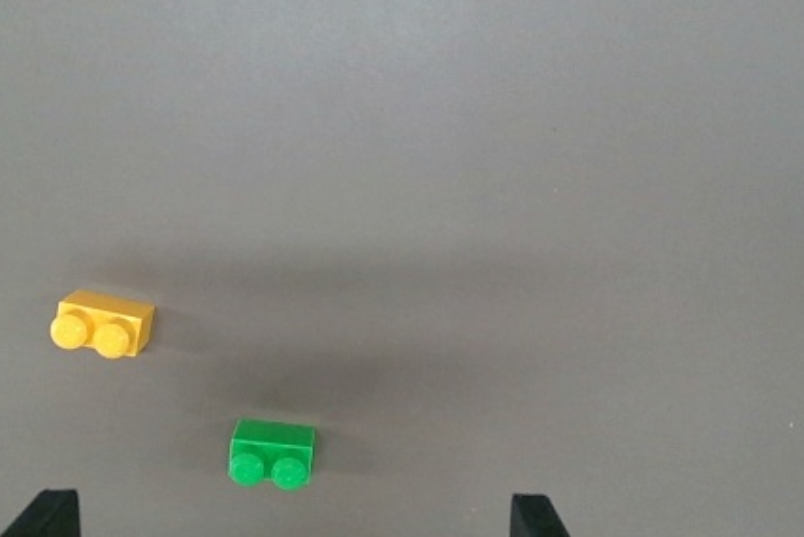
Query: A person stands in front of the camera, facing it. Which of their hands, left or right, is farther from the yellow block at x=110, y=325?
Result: left
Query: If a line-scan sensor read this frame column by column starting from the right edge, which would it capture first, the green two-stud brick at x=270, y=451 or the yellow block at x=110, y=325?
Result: the green two-stud brick
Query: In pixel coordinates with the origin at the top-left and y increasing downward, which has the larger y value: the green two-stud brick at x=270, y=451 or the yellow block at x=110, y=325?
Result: the green two-stud brick
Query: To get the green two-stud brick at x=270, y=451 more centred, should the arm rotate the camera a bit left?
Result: yes
